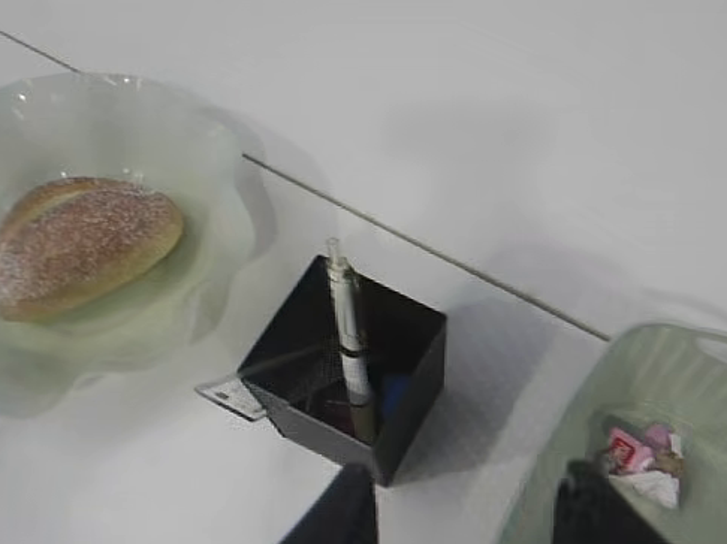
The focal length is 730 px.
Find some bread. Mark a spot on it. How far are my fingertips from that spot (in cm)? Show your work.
Where the fingertips would meet: pixel (461, 484), depth ≈ 12.1 cm
Bread: pixel (81, 235), depth ≈ 40.3 cm
Ahead = object depth - fingertip depth = 40.3 - 12.1 = 28.2 cm
Right of the fingertips ≈ -20.9 cm
Down from the fingertips ≈ -7.7 cm
Straight-line distance = √(ahead² + right² + down²) = √(28.2² + (-20.9)² + (-7.7)²) = 35.9 cm
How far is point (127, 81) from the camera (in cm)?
46.1
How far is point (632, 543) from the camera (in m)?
0.090
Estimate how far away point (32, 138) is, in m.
0.464
